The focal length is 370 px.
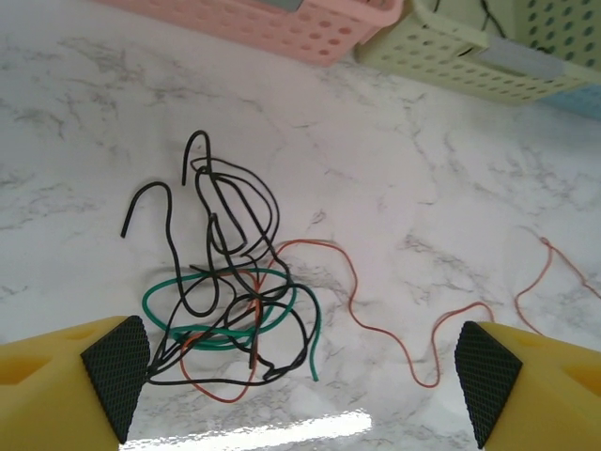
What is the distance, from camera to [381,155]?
30.7 cm

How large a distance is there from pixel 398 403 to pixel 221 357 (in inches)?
5.86

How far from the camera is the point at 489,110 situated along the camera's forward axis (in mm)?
361

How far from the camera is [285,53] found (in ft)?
0.900

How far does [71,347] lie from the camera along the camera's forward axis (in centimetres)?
7.4

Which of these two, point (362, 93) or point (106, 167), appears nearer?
point (106, 167)

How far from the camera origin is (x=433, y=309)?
0.311m

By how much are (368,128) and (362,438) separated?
24.3 centimetres

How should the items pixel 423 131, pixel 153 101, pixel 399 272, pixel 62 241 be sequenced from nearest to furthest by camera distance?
1. pixel 62 241
2. pixel 153 101
3. pixel 399 272
4. pixel 423 131

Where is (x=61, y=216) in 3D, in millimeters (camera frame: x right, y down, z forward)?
(-142, -5, 217)

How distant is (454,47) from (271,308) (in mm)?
227

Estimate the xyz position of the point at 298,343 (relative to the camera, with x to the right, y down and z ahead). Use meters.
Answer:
(0.000, 0.085, 0.263)

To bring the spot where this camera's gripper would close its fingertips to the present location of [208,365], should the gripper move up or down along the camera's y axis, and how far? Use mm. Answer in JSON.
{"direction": "down", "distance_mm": 63}

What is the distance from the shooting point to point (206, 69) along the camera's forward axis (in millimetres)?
258

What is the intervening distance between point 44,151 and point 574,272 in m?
0.484

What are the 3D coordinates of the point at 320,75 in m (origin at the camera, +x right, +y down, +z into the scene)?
(0.018, -0.119, 0.293)

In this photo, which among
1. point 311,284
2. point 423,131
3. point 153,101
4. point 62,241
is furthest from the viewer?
point 423,131

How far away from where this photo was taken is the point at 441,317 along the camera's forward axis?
314 mm

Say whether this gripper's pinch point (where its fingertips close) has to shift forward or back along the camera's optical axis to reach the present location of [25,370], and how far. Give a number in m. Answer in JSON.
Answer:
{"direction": "back", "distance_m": 0.024}

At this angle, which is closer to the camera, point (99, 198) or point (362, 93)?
point (99, 198)

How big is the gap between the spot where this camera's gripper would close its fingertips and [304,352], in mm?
174

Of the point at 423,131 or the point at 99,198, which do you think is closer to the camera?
the point at 99,198

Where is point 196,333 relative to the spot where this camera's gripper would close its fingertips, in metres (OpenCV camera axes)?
(-0.067, 0.040, 0.141)

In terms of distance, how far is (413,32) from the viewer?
25.1 centimetres

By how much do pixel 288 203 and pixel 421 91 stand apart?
169 mm

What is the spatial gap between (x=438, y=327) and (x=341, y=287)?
0.098 metres

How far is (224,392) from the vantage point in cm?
24.1
